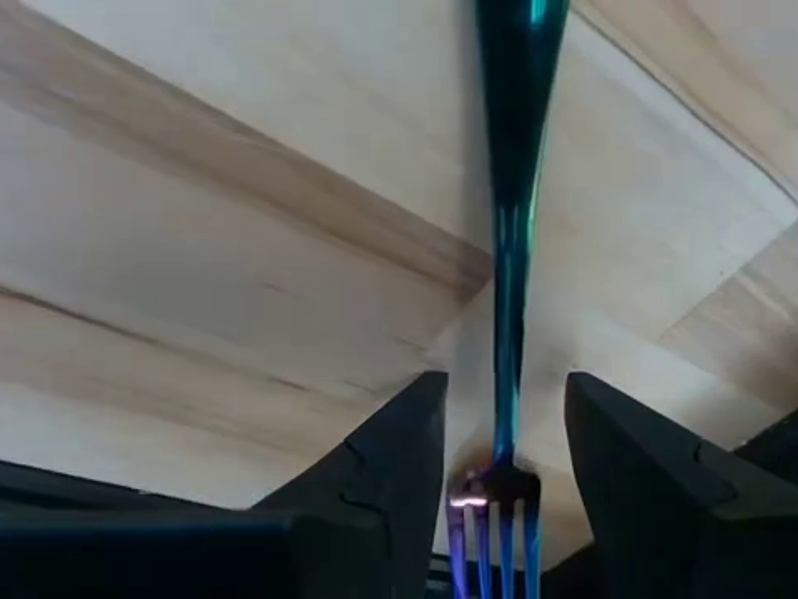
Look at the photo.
> Tell the distance of the fingers tips to the fork.
about 0.069 m
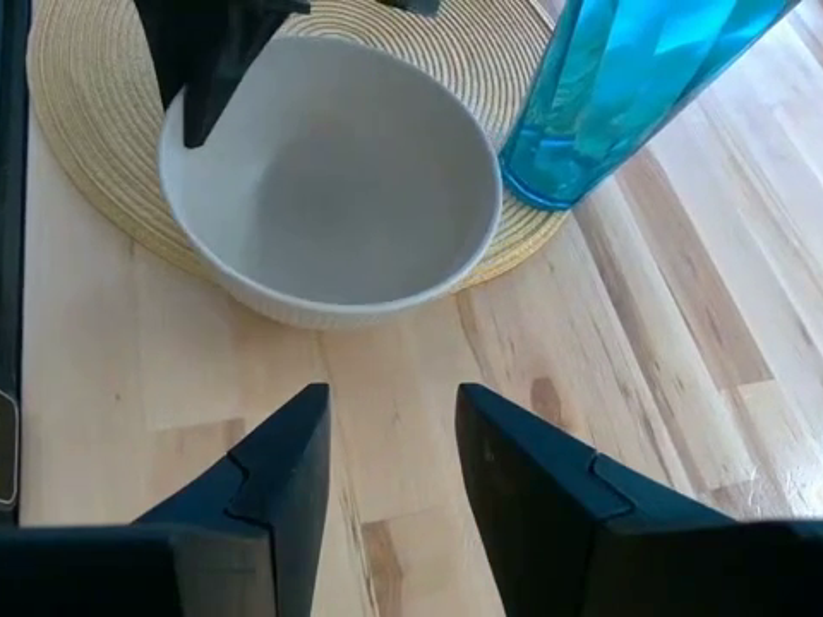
> Tell the distance of the fingers tips to the round woven straw placemat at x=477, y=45.
about 0.370 m
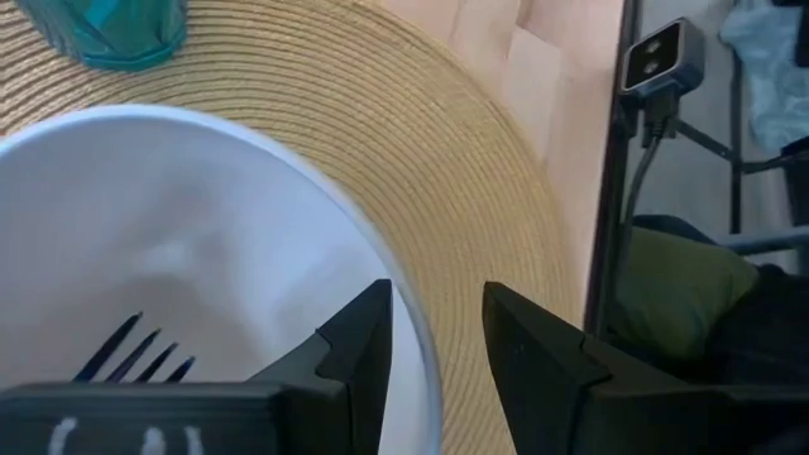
> Tell the distance of the fingers tips to the fork.
about 0.145 m
